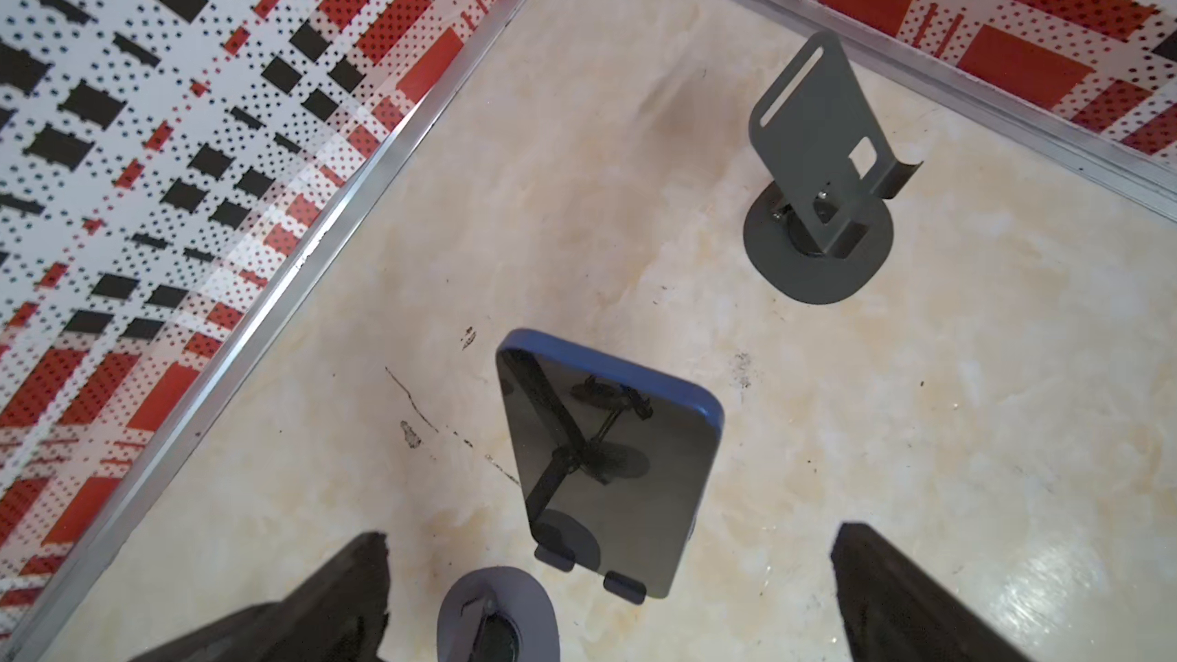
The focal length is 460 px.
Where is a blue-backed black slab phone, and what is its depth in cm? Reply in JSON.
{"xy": [616, 430], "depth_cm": 14.1}
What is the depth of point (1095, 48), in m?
0.272
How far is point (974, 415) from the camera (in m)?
0.253
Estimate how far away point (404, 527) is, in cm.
31.6
